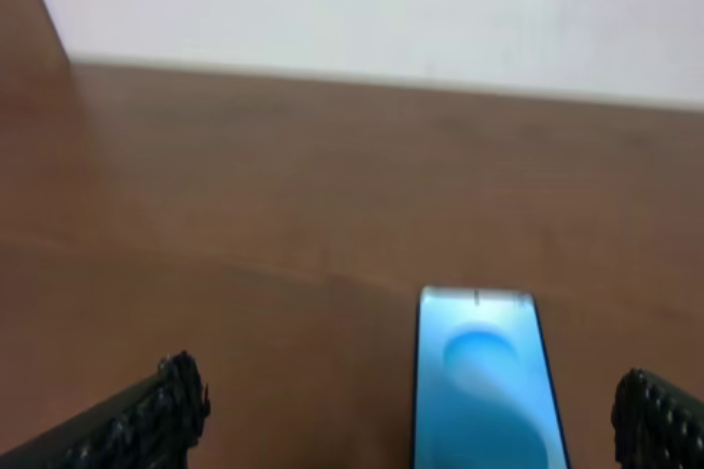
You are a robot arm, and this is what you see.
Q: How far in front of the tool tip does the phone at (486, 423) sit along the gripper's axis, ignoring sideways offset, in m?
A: ~0.093m
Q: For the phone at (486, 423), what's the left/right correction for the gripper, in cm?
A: Right by 3.8cm
